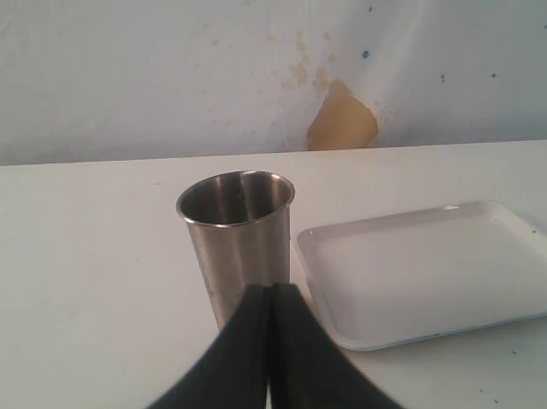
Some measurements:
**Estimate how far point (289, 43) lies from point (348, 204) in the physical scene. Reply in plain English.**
About 26.5 cm apart.

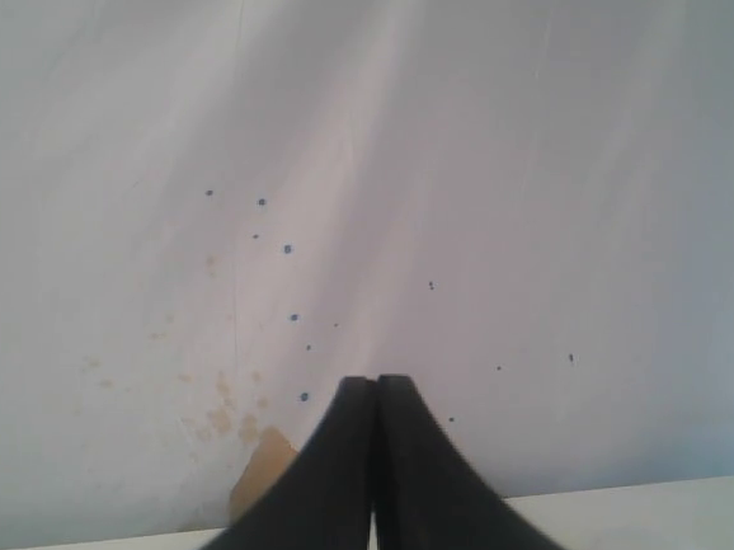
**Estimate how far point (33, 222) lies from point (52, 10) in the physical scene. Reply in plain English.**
About 20.6 cm apart.

